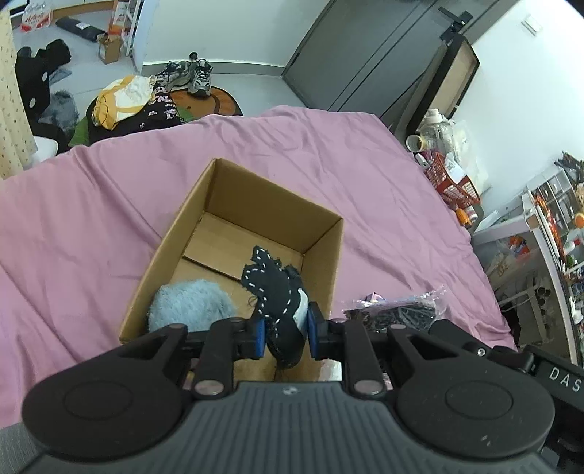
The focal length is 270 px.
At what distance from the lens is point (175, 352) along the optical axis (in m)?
0.076

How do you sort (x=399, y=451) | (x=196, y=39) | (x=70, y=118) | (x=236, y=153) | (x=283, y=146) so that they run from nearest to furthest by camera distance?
(x=399, y=451), (x=236, y=153), (x=283, y=146), (x=70, y=118), (x=196, y=39)

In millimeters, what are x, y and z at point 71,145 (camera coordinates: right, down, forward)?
(-735, -329, 654)

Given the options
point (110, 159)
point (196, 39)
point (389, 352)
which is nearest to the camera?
point (389, 352)

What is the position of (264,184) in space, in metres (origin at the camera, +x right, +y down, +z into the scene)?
(-0.024, -0.058, 0.267)

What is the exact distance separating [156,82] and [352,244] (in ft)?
3.145

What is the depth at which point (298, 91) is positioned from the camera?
4.792ft

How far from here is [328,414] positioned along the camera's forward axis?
0.051 meters

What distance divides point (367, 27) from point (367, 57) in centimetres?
17.1

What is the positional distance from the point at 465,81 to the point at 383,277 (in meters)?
0.976

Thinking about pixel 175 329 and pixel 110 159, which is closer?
pixel 175 329

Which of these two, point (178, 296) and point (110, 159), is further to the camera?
point (110, 159)

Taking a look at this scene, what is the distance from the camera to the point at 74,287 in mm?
211

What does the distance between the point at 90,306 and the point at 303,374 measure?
0.712 feet

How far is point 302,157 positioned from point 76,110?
965 millimetres

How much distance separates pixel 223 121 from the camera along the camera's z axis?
0.399 m

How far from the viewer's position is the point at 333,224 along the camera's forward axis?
289 millimetres

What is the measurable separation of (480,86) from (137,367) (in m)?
1.266

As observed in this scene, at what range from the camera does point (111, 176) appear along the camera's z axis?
272mm

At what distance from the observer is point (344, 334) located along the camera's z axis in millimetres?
92

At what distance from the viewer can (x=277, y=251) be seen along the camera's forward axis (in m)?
0.331

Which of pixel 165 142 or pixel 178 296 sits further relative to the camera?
pixel 165 142

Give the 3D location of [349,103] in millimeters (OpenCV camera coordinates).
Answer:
(316, -727, 1257)
